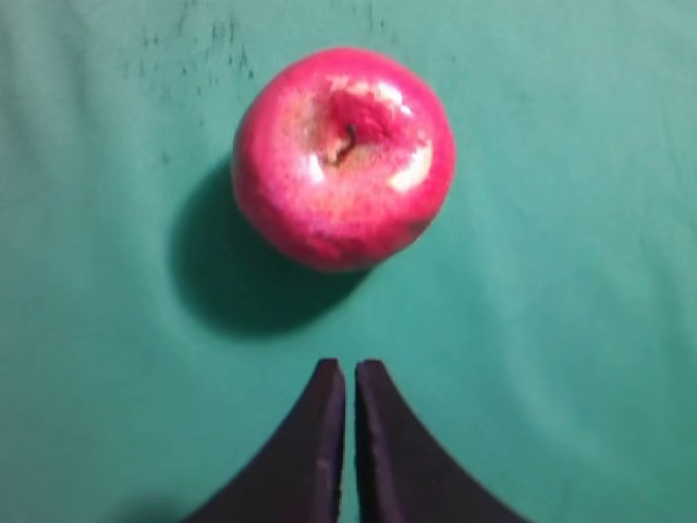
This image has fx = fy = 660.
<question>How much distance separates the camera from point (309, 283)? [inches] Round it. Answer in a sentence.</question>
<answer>Point (309, 283) appears at a camera distance of 9 inches.</answer>
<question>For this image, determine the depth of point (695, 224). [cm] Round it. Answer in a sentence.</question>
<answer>The distance from the camera to point (695, 224) is 24 centimetres.</answer>
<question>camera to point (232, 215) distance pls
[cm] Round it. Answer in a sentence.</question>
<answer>The camera is separated from point (232, 215) by 22 centimetres.</answer>
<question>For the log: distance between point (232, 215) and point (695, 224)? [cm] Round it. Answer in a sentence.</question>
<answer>Point (695, 224) lies at a distance from point (232, 215) of about 17 centimetres.</answer>
